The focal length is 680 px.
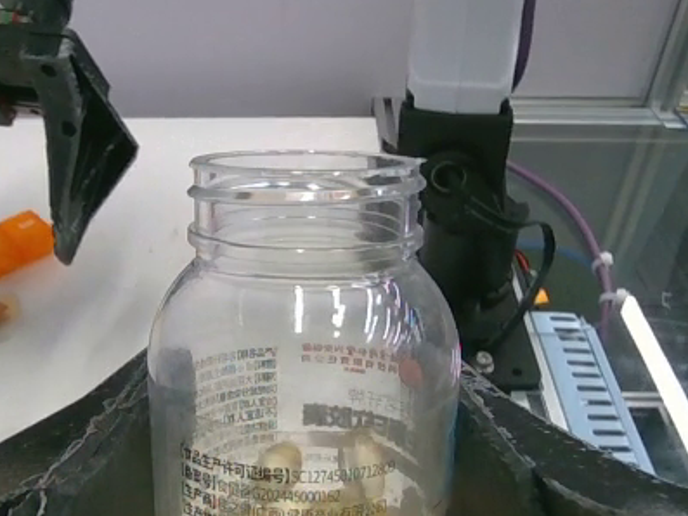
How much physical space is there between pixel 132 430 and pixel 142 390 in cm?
1.3

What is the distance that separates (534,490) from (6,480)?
0.194ft

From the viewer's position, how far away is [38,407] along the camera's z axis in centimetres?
38.7

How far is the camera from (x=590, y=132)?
686mm

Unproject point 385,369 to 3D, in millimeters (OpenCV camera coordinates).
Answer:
(6, 16, 95)

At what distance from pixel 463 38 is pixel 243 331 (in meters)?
0.297

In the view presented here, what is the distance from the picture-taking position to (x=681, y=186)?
608mm

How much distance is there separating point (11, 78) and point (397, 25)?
1.425 feet

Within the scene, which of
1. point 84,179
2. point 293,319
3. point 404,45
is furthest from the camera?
point 404,45

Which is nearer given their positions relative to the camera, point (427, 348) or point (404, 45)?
point (427, 348)

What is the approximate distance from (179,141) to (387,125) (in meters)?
0.204

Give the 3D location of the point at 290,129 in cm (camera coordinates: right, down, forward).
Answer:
(-5.3, -12.6, 66.9)

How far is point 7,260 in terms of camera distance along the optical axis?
47.6 cm

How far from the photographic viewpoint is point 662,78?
71.5cm

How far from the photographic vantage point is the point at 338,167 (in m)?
0.094

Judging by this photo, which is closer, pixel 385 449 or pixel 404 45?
pixel 385 449

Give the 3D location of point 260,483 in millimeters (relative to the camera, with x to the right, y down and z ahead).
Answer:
(-11, 31, 92)

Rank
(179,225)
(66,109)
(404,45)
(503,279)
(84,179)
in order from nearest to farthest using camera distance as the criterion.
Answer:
(66,109) < (84,179) < (503,279) < (179,225) < (404,45)

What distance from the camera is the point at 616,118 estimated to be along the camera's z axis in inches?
27.76

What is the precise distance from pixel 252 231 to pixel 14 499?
4.3 centimetres

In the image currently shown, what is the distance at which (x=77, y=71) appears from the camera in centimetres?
31.6

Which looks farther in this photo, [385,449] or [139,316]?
[139,316]

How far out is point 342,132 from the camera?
66.5cm
